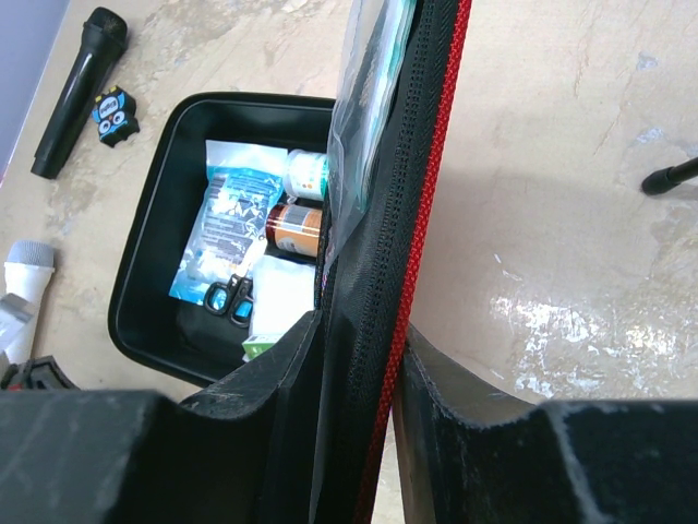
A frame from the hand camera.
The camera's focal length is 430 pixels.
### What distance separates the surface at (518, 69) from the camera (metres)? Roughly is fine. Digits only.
0.40

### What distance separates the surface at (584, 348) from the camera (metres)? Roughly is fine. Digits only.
0.34

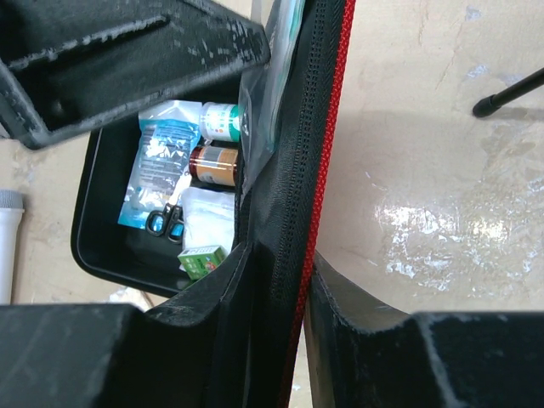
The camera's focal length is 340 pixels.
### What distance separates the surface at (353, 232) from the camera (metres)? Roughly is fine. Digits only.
0.38

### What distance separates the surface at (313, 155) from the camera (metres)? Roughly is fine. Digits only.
0.10

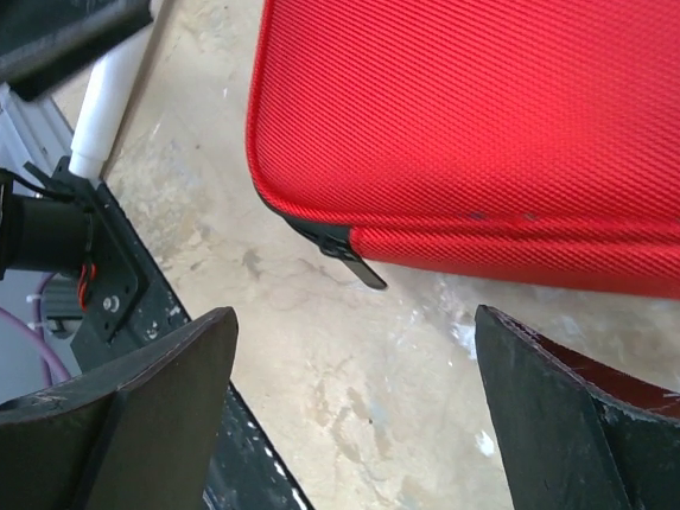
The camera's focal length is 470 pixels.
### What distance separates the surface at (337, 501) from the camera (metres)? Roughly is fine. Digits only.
0.26

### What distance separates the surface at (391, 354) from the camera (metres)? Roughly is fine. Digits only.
0.25

